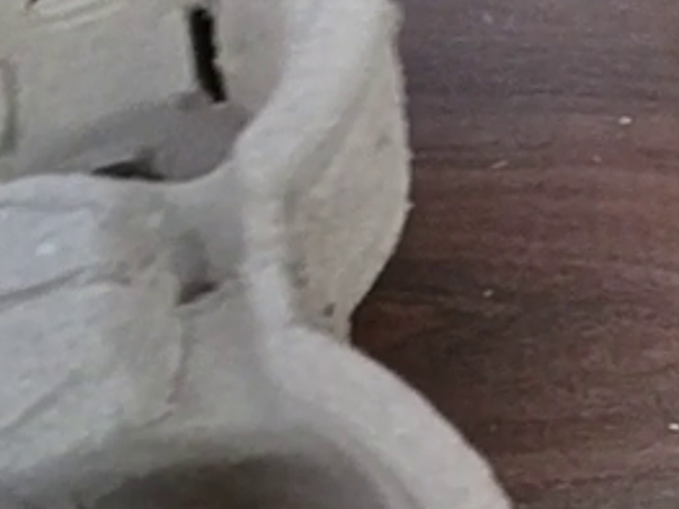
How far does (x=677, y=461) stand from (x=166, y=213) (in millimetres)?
147

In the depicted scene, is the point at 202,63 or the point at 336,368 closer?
the point at 336,368

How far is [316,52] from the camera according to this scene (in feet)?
0.329

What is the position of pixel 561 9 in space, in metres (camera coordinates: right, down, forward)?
(0.060, -0.067, 0.225)

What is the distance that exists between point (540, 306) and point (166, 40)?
10.7cm

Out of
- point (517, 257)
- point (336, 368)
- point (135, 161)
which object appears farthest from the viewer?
point (517, 257)

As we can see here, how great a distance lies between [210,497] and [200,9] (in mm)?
87

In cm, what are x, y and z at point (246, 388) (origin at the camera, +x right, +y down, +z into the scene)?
(-1.0, 1.4, 8.8)

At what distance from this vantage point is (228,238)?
0.095 m

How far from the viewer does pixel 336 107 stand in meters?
0.099

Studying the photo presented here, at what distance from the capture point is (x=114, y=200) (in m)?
0.096

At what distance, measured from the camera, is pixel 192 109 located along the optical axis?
146 millimetres

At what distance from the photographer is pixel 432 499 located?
8.2cm

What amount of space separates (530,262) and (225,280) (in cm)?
12.7

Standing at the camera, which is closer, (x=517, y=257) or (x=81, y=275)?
(x=81, y=275)

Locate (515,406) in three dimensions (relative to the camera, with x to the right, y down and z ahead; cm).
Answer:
(4.1, 3.5, 19.8)

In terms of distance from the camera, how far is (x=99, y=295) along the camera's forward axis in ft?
0.295

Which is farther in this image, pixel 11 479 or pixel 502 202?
pixel 502 202

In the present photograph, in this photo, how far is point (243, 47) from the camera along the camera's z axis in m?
0.130

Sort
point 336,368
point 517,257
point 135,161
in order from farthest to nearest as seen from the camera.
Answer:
1. point 517,257
2. point 135,161
3. point 336,368

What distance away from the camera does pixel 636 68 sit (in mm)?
219

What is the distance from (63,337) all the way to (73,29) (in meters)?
0.083
